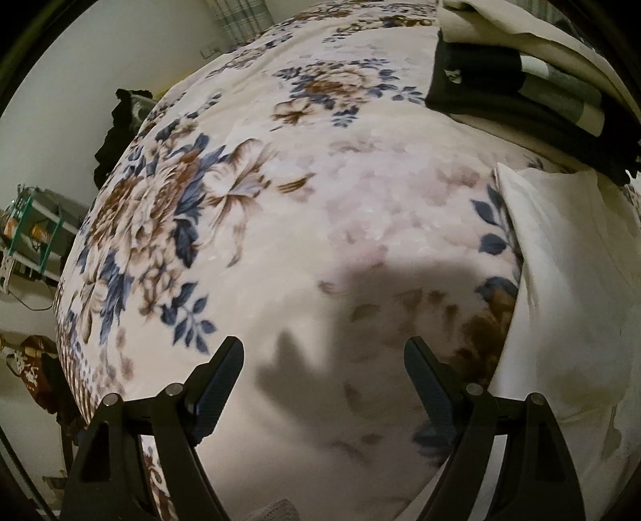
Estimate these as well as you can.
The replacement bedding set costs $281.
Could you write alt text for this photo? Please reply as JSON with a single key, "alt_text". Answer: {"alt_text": "Wide-angle view past two black gripper fingers toward a flower-patterned cloth surface with fabric items lying on its right side."}
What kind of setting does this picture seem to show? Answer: It looks like a bedroom, with a bed covered in a flower-patterned sheet.
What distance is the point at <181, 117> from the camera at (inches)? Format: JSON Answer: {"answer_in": 13.0}
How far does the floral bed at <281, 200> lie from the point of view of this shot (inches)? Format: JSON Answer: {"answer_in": 7.8}
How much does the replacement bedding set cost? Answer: The replacement bedding set costs $281.
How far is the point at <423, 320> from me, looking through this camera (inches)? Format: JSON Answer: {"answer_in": 5.6}
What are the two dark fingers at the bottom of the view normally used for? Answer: Gripping and picking up objects
